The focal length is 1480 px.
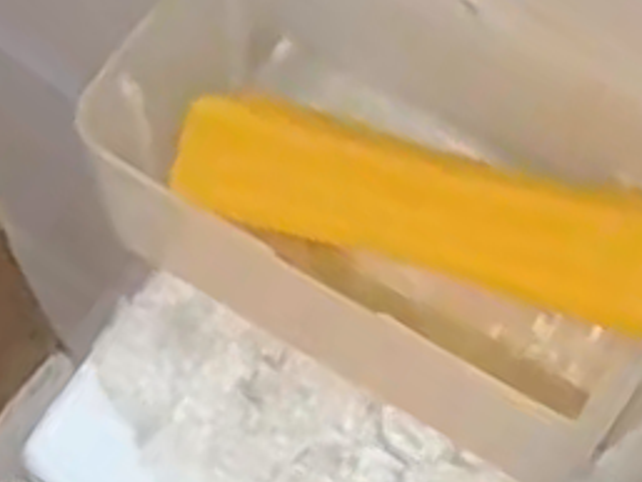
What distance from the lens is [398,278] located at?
1.095 ft

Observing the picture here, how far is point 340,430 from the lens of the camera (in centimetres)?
33.0

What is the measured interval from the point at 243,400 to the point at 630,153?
102 mm

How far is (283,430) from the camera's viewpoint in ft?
1.085

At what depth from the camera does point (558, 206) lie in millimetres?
288

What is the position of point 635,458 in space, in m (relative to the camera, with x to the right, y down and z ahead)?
(0.070, 0.048, 0.323)

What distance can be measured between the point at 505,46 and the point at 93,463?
133mm

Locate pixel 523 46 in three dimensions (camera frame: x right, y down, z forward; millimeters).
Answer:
(46, -44, 339)

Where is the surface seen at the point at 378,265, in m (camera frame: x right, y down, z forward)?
(0.013, 0.006, 0.333)

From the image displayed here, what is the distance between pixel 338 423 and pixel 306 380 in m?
0.013

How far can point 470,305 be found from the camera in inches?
13.24

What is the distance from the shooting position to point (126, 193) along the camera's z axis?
33.0cm

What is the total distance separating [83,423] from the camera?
33.6cm

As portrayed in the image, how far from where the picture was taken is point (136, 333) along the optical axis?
1.127 ft

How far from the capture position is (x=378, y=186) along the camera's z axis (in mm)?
294

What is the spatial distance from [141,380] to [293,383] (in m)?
0.035
